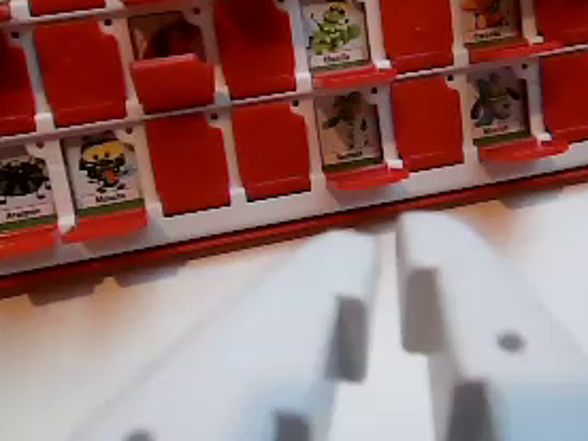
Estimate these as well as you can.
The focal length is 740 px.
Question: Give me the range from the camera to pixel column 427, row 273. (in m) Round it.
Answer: ~0.09 m

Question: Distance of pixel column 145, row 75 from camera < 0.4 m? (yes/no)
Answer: yes

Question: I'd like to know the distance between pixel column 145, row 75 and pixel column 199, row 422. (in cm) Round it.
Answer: ~20 cm

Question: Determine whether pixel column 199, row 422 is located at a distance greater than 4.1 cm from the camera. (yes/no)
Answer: yes

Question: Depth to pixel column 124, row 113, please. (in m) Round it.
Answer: ~0.26 m

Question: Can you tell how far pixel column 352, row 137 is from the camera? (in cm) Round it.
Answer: ~28 cm

